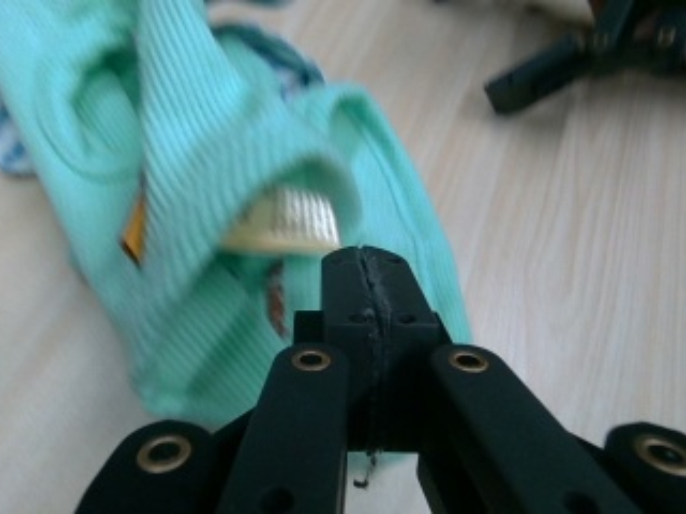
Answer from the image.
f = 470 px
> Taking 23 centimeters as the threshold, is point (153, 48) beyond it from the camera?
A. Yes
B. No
B. No
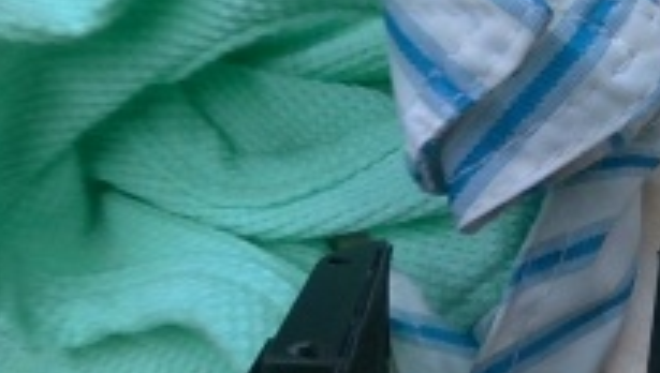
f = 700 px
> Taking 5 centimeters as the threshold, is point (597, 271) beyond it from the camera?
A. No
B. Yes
B. Yes
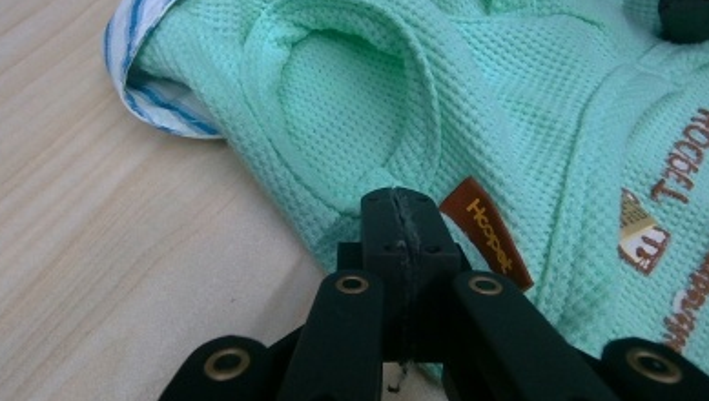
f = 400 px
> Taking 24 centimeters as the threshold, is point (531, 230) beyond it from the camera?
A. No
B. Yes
A. No
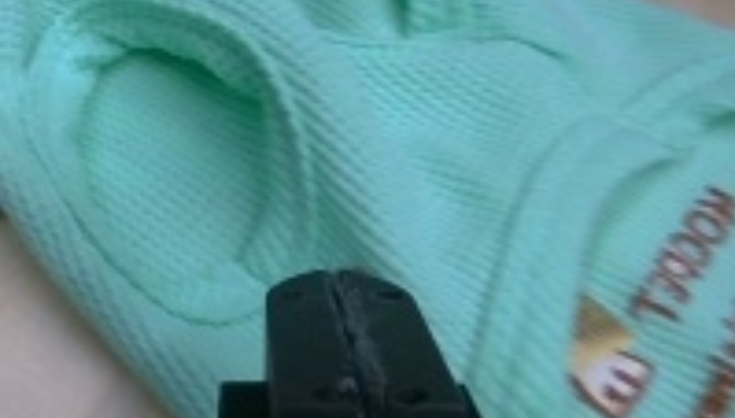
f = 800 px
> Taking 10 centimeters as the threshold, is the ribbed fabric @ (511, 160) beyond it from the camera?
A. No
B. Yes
B. Yes
